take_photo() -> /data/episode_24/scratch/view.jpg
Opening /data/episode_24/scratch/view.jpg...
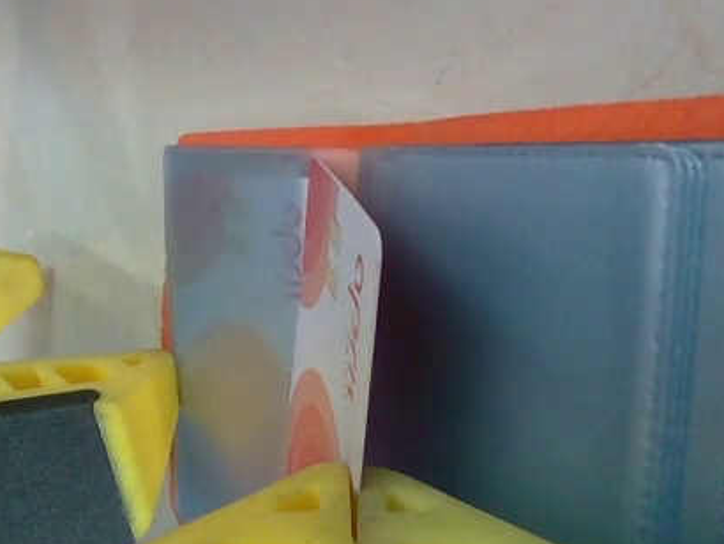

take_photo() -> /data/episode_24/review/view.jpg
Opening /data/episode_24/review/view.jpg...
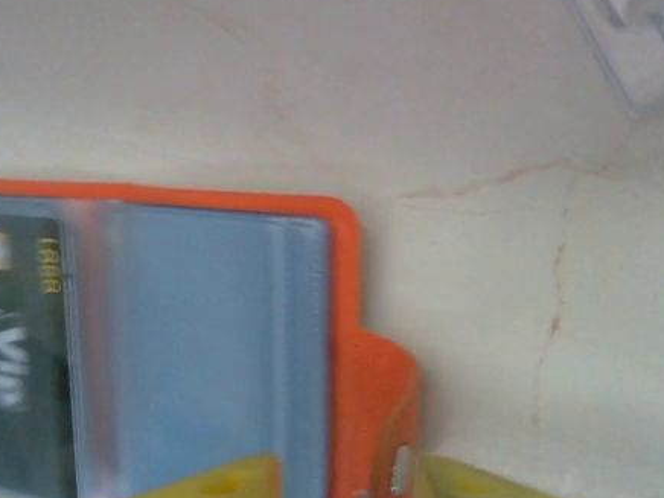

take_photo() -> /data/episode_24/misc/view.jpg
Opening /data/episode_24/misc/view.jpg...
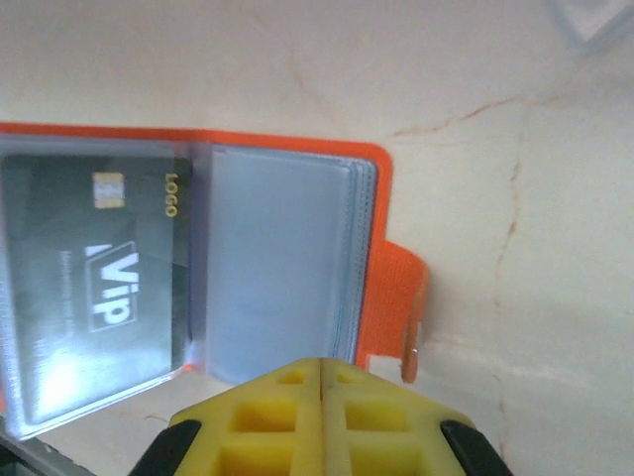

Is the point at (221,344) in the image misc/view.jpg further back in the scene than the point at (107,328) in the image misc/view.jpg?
yep
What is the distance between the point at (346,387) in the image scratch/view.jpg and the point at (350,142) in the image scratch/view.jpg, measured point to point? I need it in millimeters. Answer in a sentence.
The direct distance between the point at (346,387) in the image scratch/view.jpg and the point at (350,142) in the image scratch/view.jpg works out to 53 mm.
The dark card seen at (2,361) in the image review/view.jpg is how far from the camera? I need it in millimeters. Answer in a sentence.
Seen from the camera, the dark card seen at (2,361) in the image review/view.jpg lies at a depth of 177 mm.
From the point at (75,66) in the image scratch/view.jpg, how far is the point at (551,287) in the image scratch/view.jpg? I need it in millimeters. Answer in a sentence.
Measured point to point, the point at (75,66) in the image scratch/view.jpg and the point at (551,287) in the image scratch/view.jpg are 189 mm apart.
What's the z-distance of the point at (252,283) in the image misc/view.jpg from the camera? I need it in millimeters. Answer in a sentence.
The distance between the lens and the point at (252,283) in the image misc/view.jpg is 151 mm.
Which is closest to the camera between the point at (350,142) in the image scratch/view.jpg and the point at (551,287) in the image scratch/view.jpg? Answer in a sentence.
Looking at the point at (350,142) in the image scratch/view.jpg and the point at (551,287) in the image scratch/view.jpg, what sits nearer the lens is the point at (551,287) in the image scratch/view.jpg.
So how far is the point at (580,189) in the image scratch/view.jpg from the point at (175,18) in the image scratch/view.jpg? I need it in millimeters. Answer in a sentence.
The real-world distance between the point at (580,189) in the image scratch/view.jpg and the point at (175,18) in the image scratch/view.jpg is approximately 129 mm.
